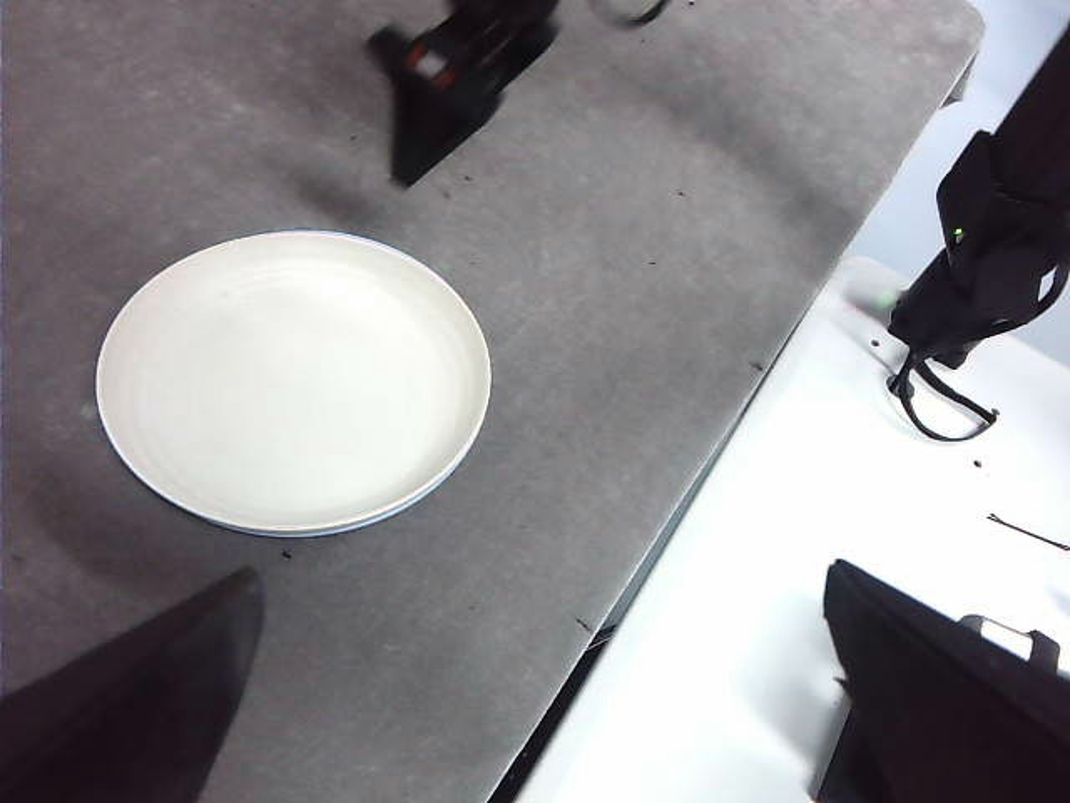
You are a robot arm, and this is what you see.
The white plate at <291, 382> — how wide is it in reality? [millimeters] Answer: For the white plate at <291, 382>, the width is 203 mm.
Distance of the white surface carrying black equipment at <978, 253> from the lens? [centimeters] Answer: Relative to the camera, the white surface carrying black equipment at <978, 253> sits at a depth of 45.0 cm.
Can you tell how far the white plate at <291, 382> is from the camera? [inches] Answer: Looking through the camera, the white plate at <291, 382> is about 17.3 in away.
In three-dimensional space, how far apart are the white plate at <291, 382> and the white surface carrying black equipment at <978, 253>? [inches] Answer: The straight-line distance between the white plate at <291, 382> and the white surface carrying black equipment at <978, 253> is 16.1 in.
